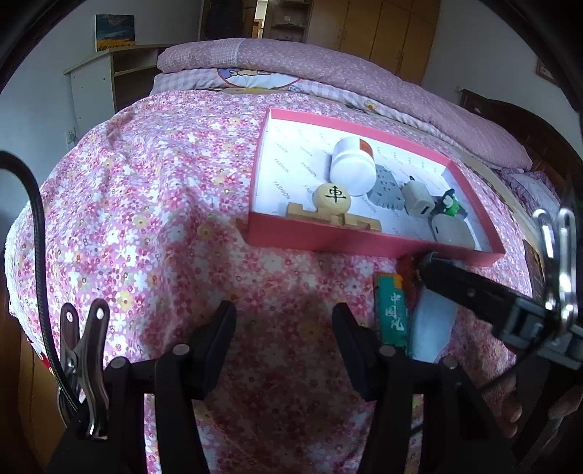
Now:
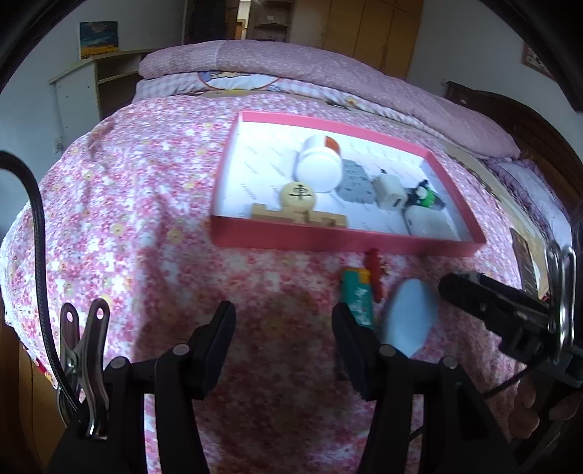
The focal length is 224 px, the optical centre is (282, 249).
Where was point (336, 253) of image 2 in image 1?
[370, 257]
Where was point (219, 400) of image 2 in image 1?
[251, 408]
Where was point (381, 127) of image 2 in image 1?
[401, 133]
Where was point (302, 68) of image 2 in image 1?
[322, 70]
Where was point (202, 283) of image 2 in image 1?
[236, 283]
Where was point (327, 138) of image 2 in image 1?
[361, 141]
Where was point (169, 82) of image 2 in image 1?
[188, 77]
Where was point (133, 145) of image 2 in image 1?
[157, 135]
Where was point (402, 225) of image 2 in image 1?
[429, 232]
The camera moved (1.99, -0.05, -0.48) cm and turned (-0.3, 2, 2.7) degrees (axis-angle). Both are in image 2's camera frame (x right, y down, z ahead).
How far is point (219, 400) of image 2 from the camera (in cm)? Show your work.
In image 1: (251, 408)
Lens distortion: too large to triangulate
Depth by eye ≈ 10.0 cm
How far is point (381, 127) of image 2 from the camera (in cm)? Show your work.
In image 1: (401, 133)
Lens distortion: too large to triangulate
Depth by eye ≈ 44.9 cm
